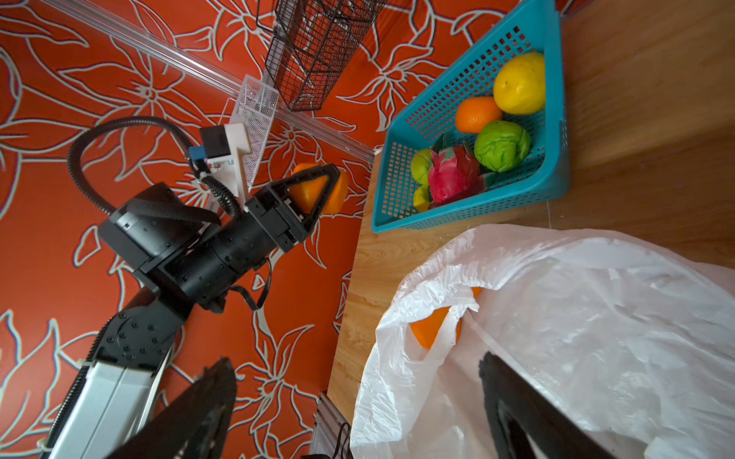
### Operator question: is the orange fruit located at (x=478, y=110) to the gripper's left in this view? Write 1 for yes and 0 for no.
0

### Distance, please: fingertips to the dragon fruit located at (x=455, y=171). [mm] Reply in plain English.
Approximately 362 millimetres.

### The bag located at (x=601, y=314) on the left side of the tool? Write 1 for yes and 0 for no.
0

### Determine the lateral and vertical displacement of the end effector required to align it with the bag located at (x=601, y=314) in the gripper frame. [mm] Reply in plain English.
It's 250 millimetres to the right and 110 millimetres down in the gripper's frame.

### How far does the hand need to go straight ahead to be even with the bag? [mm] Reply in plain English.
About 131 millimetres, forward only.

